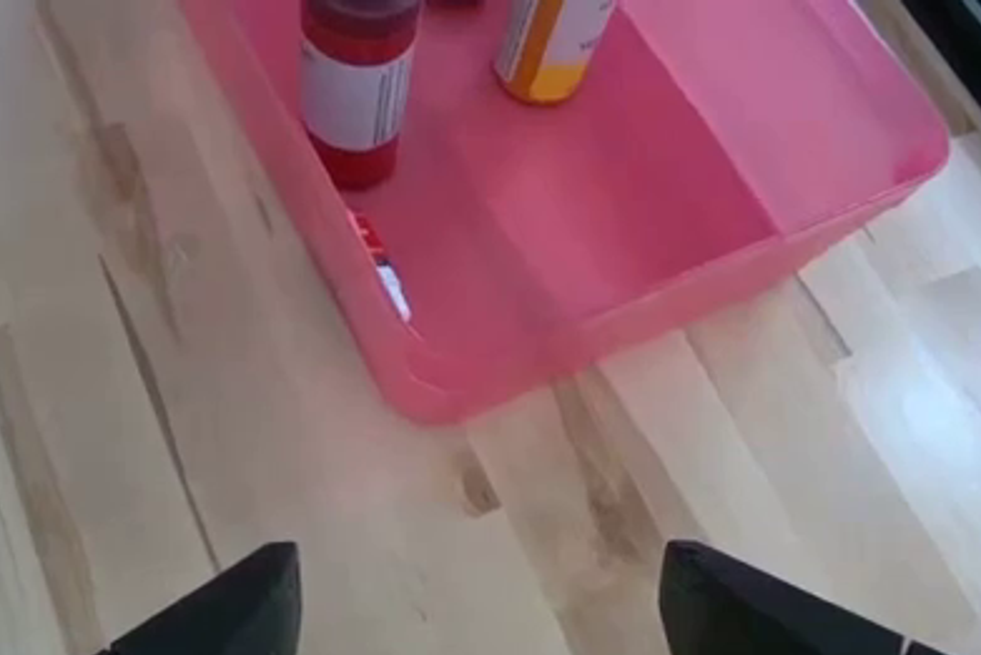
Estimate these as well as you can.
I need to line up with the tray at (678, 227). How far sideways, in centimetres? right by 8.3 centimetres
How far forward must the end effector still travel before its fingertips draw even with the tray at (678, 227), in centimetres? 21.4 centimetres
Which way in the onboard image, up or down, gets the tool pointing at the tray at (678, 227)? up
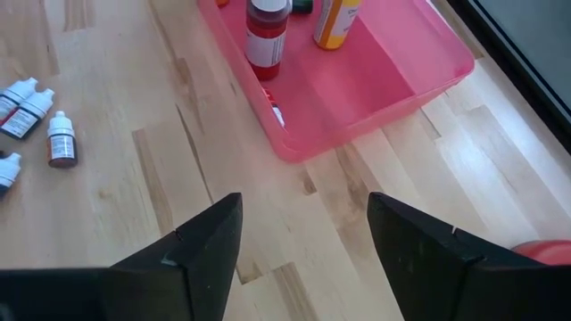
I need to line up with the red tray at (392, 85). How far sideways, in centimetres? right by 10.4 centimetres
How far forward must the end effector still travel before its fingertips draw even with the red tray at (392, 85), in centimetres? 22.1 centimetres
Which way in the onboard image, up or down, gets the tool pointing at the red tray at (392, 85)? up
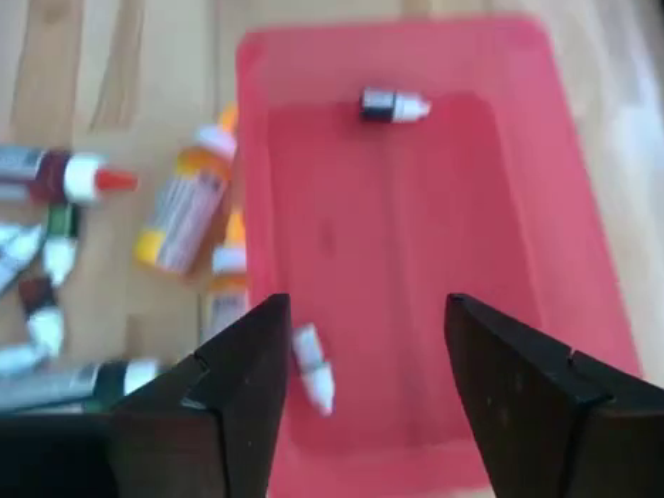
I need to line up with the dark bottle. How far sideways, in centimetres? right by 2.8 centimetres
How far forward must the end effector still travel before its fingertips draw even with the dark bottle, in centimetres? 22.7 centimetres
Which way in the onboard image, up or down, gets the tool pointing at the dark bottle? up
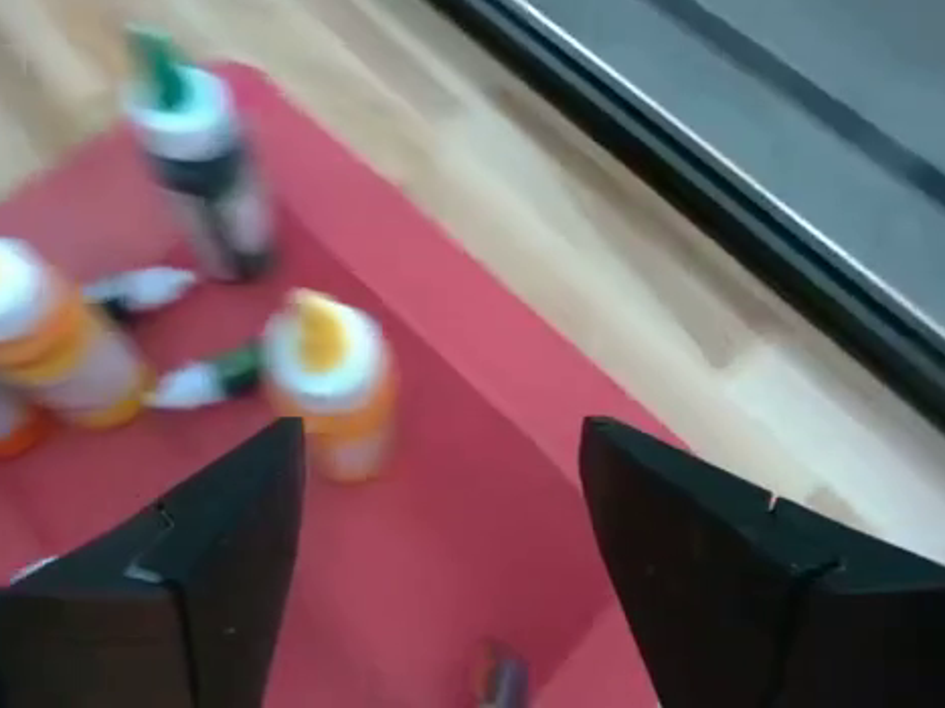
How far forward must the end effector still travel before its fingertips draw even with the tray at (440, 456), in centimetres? 13.0 centimetres
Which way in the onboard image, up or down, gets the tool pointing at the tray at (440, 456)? down
